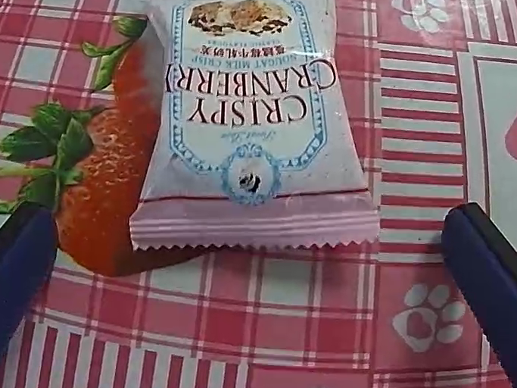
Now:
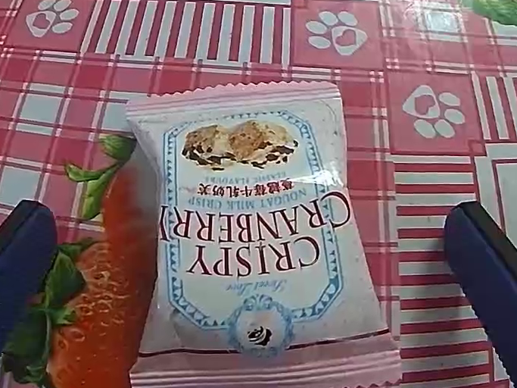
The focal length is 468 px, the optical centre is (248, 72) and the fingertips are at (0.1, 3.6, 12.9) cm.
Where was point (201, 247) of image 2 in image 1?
[201, 99]
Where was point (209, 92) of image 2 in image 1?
out of view
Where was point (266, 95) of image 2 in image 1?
out of view
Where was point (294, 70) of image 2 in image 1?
out of view
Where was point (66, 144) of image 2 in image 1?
[84, 25]
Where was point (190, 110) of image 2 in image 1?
out of view
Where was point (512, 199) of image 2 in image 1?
[490, 93]
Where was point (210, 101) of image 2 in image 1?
out of view
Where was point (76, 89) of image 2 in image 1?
out of view
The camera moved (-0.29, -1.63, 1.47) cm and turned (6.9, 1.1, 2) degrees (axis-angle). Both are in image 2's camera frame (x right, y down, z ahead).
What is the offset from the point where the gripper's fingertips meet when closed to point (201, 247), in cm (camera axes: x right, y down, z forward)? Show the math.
In image 1: (201, 99)
Lens distortion: too large to triangulate
Depth by eye: about 9.0 cm
Right of the camera = (x - centre x) * depth / focal length = (201 - 248) * 9.0 / 468 = -0.9 cm
Down from the camera = (y - centre y) * depth / focal length = (247 - 72) * 9.0 / 468 = 3.4 cm
Offset = (right, down, depth) - fingertips = (-0.9, 3.4, 9.0) - (0.1, 3.6, 12.9) = (-1.0, -0.2, -3.9) cm
If I closed now, would that point be between the fingertips? maybe
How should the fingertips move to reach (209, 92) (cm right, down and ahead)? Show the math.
In image 1: out of view, so can't triangulate
Depth by eye: about 12.4 cm
Right of the camera = (x - centre x) * depth / focal length = (209 - 248) * 12.4 / 468 = -1.0 cm
Down from the camera = (y - centre y) * depth / focal length = (92 - 72) * 12.4 / 468 = 0.5 cm
Offset = (right, down, depth) - fingertips = (-1.0, 0.5, 12.4) - (0.1, 3.6, 12.9) = (-1.1, -3.1, -0.5) cm
If I closed now, would that point be between the fingertips? no
